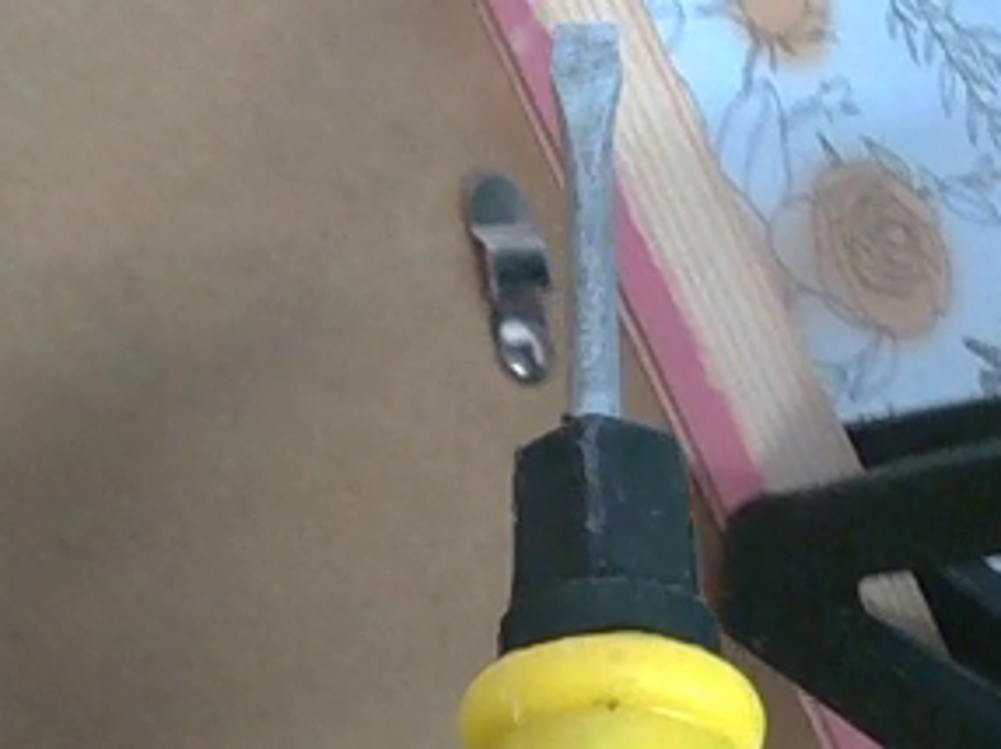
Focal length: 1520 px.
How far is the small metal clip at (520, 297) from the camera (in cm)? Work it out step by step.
Real size ≈ 2.3 cm
Endpoints: (492, 172), (539, 380)
Apparent size = √((539 - 492)² + (380 - 172)²) = 213 px
Distance = focal length · real size / apparent size = 1520 · 2.3 / 213 = 16.4 cm
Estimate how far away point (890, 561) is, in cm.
15.1
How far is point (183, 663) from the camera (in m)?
0.14
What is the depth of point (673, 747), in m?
0.09
